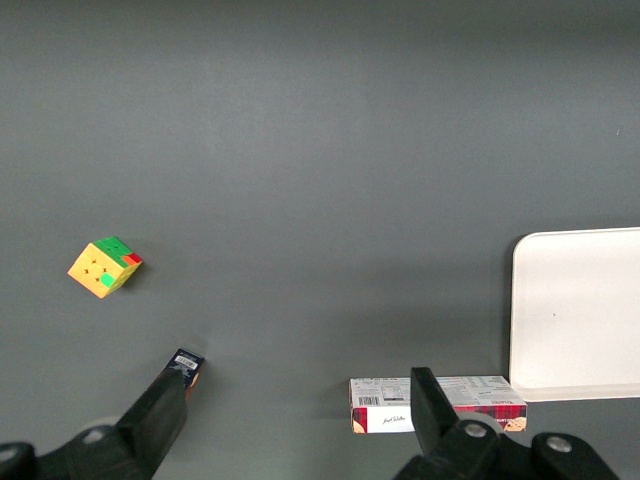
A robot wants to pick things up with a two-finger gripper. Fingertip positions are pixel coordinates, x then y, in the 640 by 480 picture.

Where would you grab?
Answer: [[94, 238], [121, 292]]

